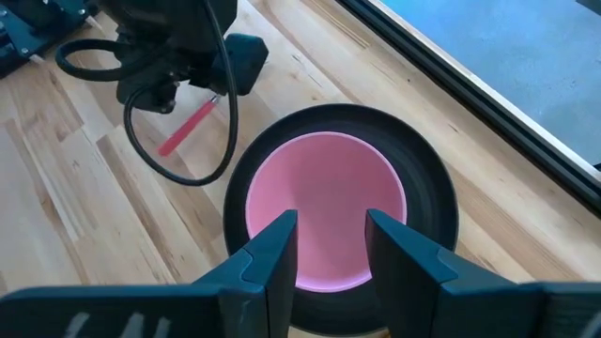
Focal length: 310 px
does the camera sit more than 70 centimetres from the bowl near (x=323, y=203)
no
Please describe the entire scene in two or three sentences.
A wooden surface is viewed from above, with a pink dish nested on a black one near the centre. Two dark gripper fingers extend from the bottom edge, and a dark device with a looping cable appears at the upper left beside a slim reddish-pink item. A grey-blue area bordered by a dark strip is visible at the upper right.
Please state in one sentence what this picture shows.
The picture shows a pink round dish resting on a larger black round dish on a wooden surface, with dark gripper fingers in the foreground and another dark mechanical device at the upper left.
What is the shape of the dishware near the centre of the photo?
Round
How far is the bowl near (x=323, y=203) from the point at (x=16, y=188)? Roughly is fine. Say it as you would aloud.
forty-five centimetres
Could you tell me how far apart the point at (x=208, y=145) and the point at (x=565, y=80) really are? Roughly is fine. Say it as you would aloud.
one hundred fifty-five centimetres
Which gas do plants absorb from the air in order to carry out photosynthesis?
Plants absorb carbon dioxide from the air for photosynthesis.
